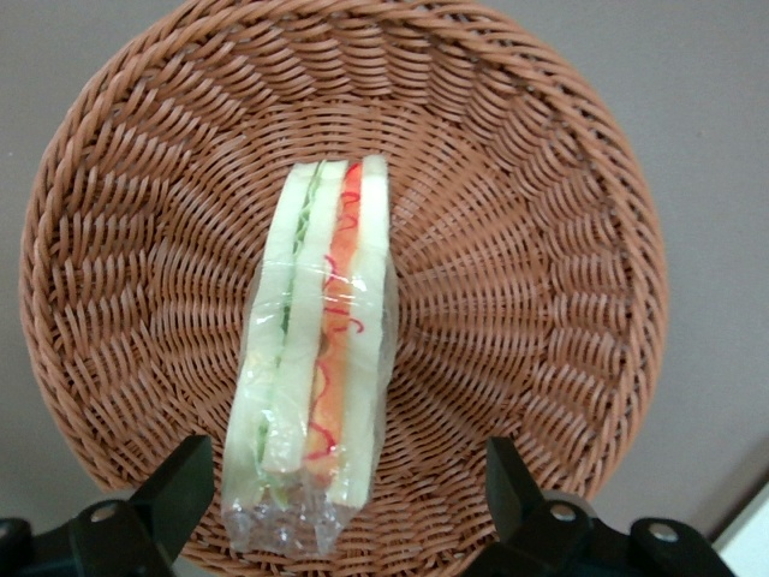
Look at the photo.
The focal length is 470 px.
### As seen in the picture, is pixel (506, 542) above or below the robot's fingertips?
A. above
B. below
B. below

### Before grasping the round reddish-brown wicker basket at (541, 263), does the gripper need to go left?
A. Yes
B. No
B. No

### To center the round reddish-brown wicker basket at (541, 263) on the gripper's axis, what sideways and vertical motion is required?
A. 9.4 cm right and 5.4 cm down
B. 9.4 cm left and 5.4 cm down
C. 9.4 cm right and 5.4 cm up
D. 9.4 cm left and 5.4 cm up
C. 9.4 cm right and 5.4 cm up

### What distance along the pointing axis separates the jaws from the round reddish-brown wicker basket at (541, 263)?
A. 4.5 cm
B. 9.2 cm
B. 9.2 cm

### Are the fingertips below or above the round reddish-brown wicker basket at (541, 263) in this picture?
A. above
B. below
B. below

